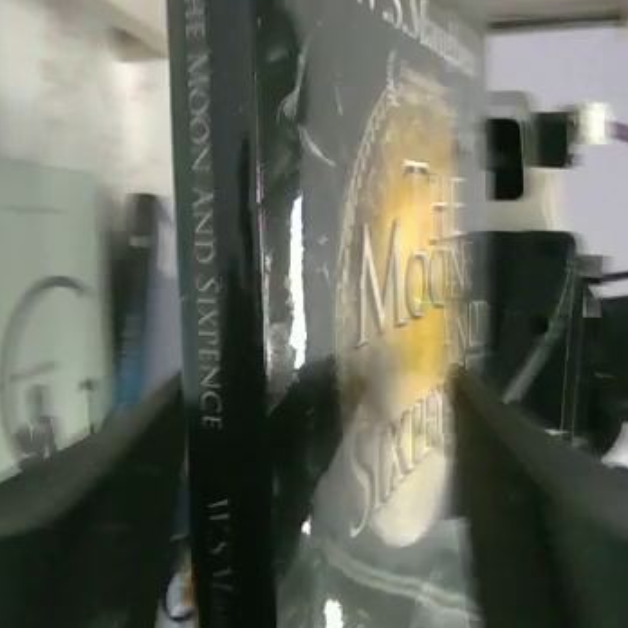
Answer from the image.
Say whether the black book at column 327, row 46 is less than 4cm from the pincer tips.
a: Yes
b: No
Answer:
b
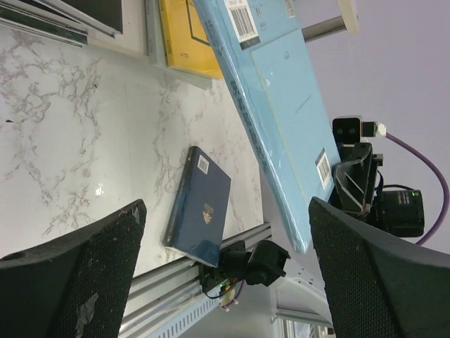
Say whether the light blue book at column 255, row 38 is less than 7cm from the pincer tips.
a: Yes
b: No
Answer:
b
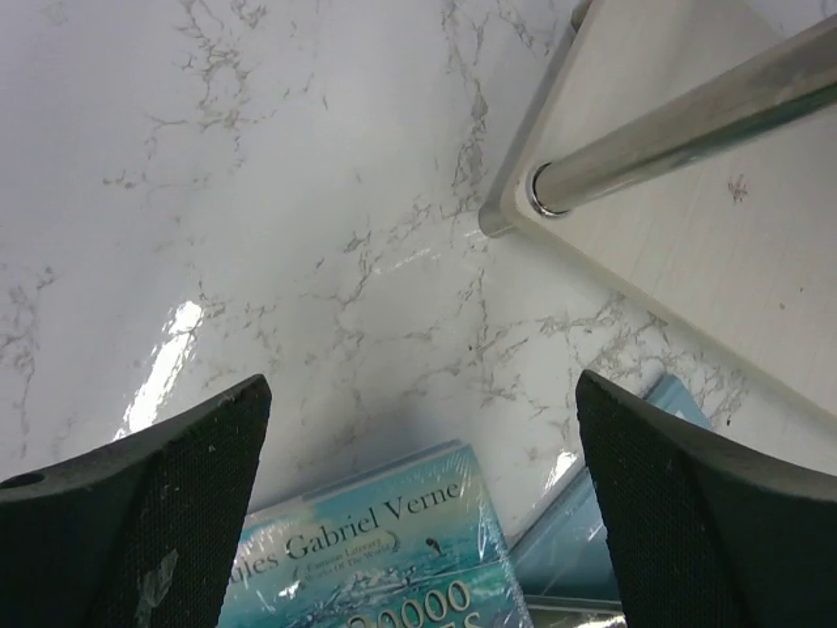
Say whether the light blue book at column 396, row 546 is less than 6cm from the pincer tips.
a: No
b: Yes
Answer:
a
